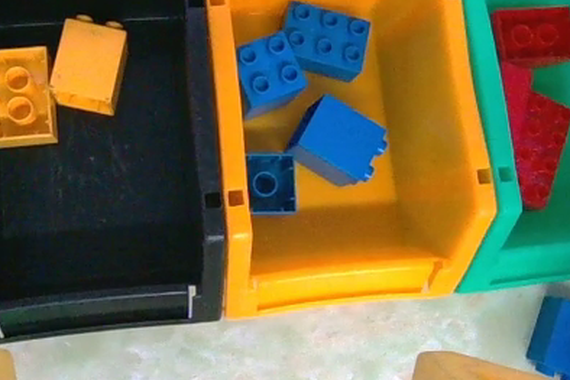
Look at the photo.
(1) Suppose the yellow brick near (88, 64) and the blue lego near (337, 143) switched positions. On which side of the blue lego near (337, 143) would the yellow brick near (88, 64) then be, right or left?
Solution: right
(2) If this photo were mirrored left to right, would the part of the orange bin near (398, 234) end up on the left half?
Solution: yes
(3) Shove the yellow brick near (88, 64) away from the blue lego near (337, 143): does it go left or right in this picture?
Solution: left
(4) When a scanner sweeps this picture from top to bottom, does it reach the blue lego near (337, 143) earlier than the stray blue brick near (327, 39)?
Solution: no
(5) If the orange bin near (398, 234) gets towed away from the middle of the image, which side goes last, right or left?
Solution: left
